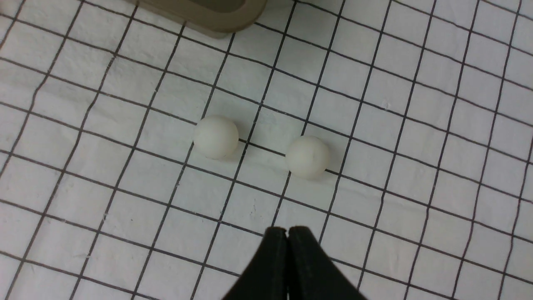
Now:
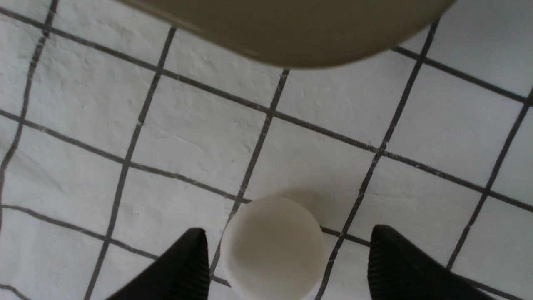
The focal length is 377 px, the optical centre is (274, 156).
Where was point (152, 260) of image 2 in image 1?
[156, 157]
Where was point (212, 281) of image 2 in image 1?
[186, 165]
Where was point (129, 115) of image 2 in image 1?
[151, 88]
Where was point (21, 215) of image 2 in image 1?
[90, 136]
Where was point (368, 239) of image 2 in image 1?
[259, 144]
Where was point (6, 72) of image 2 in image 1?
[95, 70]
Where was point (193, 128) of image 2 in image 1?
[178, 94]
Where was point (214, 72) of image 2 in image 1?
[188, 71]
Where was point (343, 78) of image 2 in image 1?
[243, 74]
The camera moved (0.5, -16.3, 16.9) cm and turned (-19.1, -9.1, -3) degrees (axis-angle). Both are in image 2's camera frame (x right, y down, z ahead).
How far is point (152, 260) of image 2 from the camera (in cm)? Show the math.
Match in image 1: (156, 157)
Lens distortion: small
Corrected for the turn = (156, 157) rotated by (19.1, 9.1, 3) degrees = (218, 24)
Parallax in y = 24 - 260 = -236 px
Pixels from centre = 24 - 156 = -132 px
Depth = (focal length * move down - pixels from centre * move ahead) / parallax = (377 * (-16.3) - (-132) * 16.9) / (-236) = (-6145.1 - (-2230.8)) / (-236) = -3914.3 / (-236) = 16.6 cm
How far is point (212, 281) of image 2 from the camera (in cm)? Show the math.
Match in image 1: (186, 165)
Lens distortion: small
Corrected for the turn = (186, 165) rotated by (19.1, 9.1, 3) degrees = (248, 33)
Parallax in y = 33 - 281 = -248 px
Pixels from centre = 33 - 156 = -123 px
Depth = (focal length * move down - pixels from centre * move ahead) / parallax = (377 * (-16.3) - (-123) * 16.9) / (-248) = (-6145.1 - (-2078.7)) / (-248) = -4066.4 / (-248) = 16.4 cm
